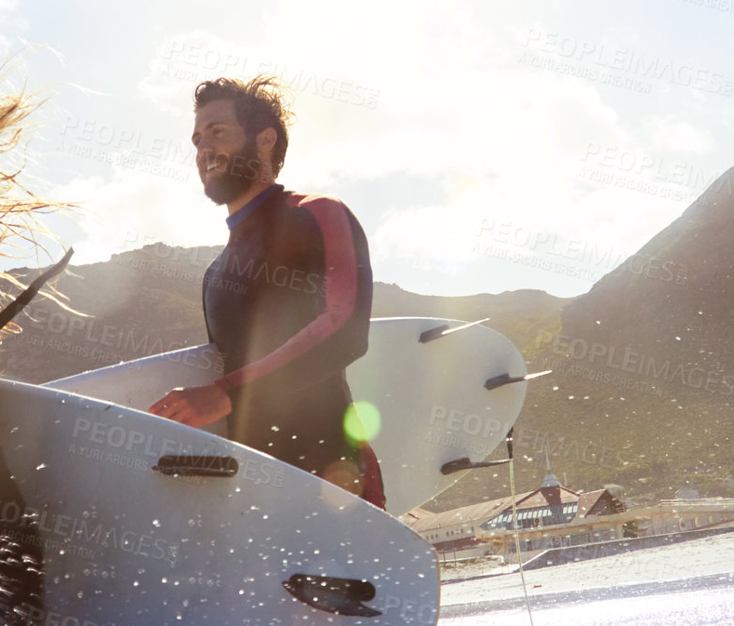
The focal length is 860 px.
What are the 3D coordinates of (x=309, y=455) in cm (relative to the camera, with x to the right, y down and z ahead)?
(-18, 46, 277)

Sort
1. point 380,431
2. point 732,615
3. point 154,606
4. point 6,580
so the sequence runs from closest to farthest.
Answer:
point 6,580
point 154,606
point 380,431
point 732,615

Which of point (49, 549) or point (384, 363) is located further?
point (384, 363)

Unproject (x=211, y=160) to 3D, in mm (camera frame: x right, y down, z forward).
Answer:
(-519, -520, 3066)

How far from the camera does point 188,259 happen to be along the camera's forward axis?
8174 cm

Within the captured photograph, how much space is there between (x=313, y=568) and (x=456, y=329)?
1.90m

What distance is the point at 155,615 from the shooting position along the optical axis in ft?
7.74

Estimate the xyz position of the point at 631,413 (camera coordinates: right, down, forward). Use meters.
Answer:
(20.90, 7.99, 65.33)

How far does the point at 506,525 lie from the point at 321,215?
43157 mm

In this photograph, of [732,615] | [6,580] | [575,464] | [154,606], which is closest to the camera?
[6,580]

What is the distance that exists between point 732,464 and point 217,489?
2296 inches

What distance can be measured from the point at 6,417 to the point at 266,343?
0.88m

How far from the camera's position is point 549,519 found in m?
43.7

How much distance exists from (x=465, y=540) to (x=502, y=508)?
8.83ft

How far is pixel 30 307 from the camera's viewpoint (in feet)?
7.86

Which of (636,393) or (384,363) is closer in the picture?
(384,363)

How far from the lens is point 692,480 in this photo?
53.2m

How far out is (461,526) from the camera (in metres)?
50.8

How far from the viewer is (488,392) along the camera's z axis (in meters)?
4.15

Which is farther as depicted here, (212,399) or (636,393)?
(636,393)

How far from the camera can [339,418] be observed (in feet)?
9.22

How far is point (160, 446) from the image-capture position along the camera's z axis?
7.78 ft

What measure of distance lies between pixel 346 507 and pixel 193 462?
422mm
